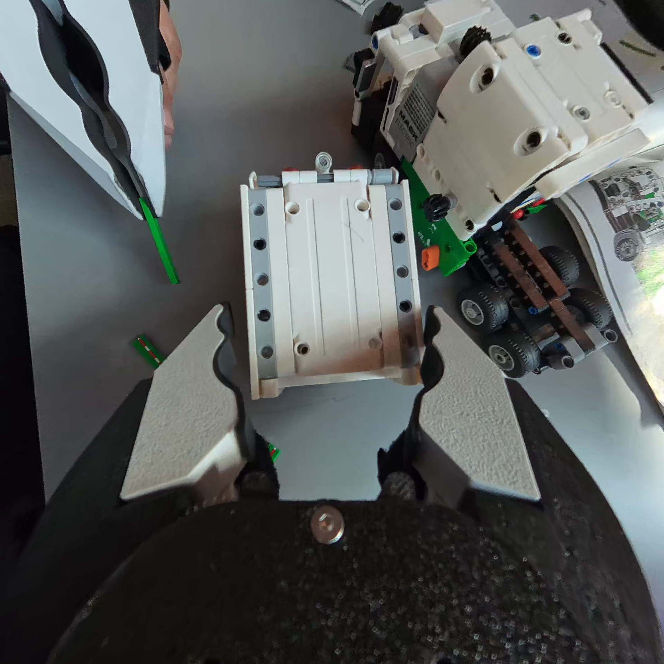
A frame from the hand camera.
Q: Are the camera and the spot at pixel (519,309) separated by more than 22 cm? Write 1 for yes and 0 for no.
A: 0
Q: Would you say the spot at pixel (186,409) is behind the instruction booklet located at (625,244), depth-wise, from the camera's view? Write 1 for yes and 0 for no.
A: 0
